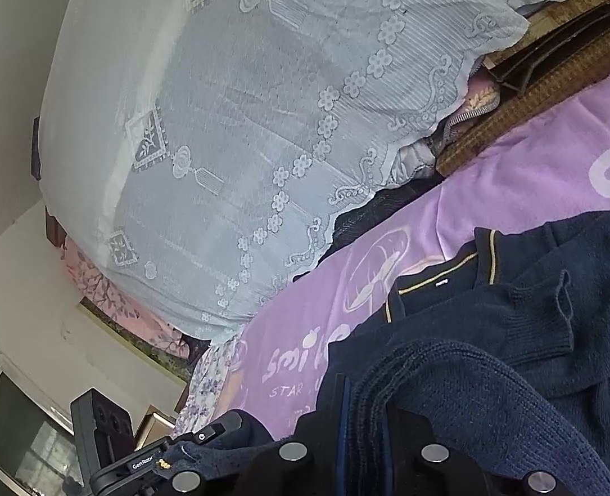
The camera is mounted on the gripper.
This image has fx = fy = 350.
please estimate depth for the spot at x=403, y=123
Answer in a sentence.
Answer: Seen from the camera, the spot at x=403, y=123 lies at a depth of 557mm.
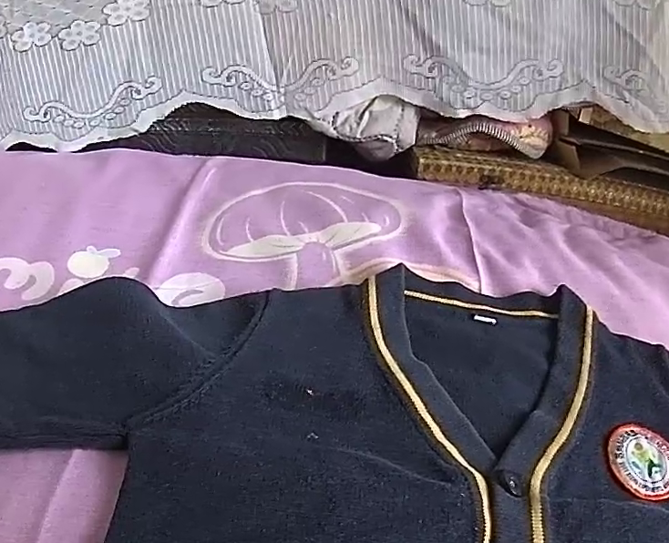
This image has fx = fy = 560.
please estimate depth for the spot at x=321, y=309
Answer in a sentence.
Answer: Seen from the camera, the spot at x=321, y=309 lies at a depth of 354mm.
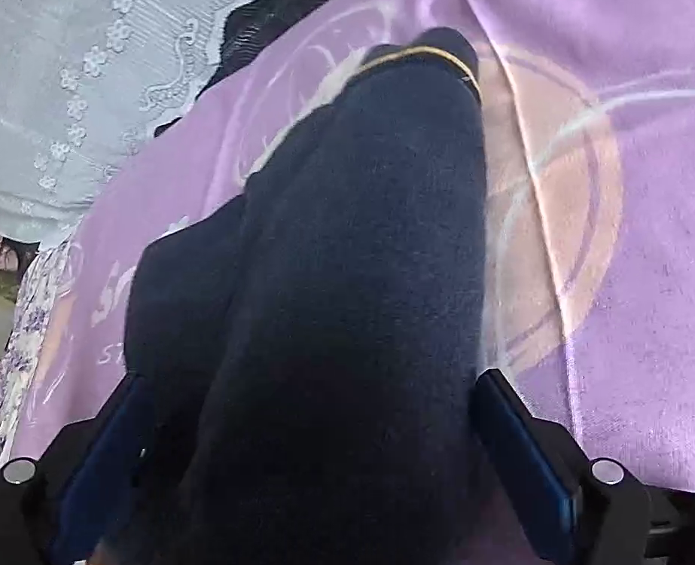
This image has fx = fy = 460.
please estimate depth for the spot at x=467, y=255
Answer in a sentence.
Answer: Seen from the camera, the spot at x=467, y=255 lies at a depth of 130mm.
